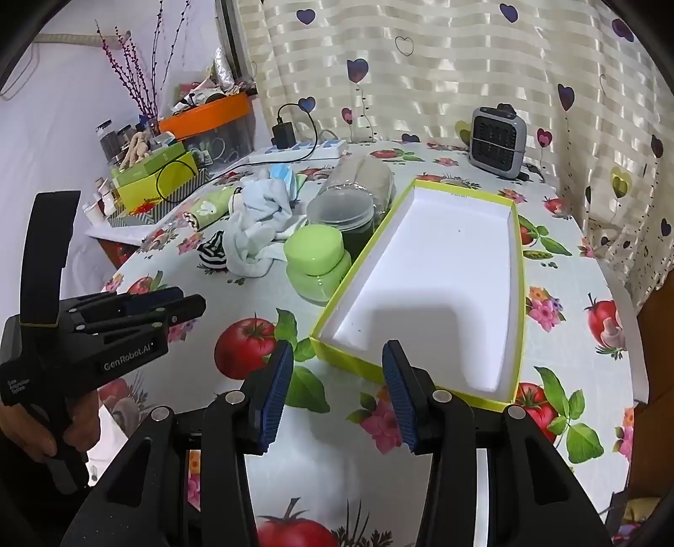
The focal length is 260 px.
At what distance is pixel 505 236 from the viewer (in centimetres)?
27.6

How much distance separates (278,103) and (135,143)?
60.7cm

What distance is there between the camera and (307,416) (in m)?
0.172

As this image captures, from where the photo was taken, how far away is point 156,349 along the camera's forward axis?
123mm

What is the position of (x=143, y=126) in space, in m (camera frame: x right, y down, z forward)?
(-0.893, -0.723, 0.784)

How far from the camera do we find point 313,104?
1.882ft

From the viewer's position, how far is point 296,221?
1.090 feet

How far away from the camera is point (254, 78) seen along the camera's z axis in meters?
0.547

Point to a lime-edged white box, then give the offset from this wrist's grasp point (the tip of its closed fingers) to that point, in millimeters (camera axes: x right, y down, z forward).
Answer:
(447, 286), offset (108, -32, 107)

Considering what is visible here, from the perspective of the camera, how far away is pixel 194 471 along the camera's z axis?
14.0cm

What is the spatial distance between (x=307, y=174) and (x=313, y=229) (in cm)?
31.3

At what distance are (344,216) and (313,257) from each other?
0.066 metres

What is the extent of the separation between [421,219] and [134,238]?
610 mm

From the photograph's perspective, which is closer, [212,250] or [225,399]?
[225,399]

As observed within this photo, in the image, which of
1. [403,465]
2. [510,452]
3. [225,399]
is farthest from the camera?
[403,465]

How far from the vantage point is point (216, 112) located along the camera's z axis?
53.1cm

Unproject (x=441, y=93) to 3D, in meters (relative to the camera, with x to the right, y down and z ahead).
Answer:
(0.245, -0.438, 0.445)

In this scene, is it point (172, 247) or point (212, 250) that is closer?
point (212, 250)
